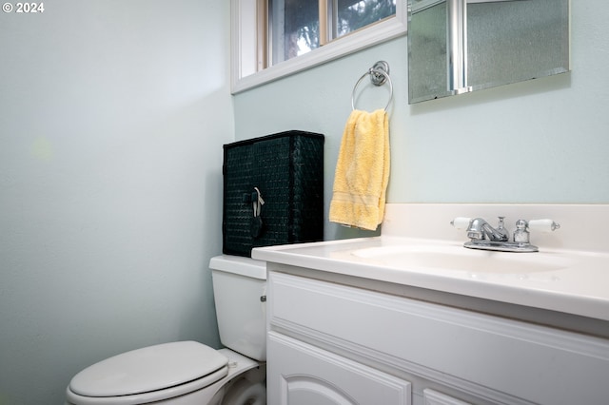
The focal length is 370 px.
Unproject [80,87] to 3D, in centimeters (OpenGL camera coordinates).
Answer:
(-79, 41, -131)

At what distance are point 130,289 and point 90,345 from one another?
0.73 feet

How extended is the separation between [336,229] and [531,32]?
0.79 meters

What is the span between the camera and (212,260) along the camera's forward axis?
1.45m

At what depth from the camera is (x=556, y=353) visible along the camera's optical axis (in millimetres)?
450

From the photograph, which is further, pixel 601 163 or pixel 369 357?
pixel 601 163

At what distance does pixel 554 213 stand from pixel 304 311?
0.61m

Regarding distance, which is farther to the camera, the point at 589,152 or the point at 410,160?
the point at 410,160

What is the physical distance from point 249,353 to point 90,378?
48cm

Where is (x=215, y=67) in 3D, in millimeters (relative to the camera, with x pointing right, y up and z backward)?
(-409, 619, -1702)

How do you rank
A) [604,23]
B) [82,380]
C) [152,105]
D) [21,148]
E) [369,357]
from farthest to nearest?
[152,105] > [21,148] > [82,380] > [604,23] > [369,357]

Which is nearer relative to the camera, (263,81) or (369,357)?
(369,357)

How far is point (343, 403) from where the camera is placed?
2.27 feet

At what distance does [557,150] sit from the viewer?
858mm

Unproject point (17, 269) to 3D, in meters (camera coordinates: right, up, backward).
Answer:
(-0.92, -0.22, -1.19)

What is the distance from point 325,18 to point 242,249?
99cm

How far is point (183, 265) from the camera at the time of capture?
155 centimetres

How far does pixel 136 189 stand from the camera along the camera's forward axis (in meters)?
1.43

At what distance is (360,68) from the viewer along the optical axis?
126 cm

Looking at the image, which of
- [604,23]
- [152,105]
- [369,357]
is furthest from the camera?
[152,105]

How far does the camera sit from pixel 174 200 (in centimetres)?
154

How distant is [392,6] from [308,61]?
1.18 feet

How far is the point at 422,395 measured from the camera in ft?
1.93
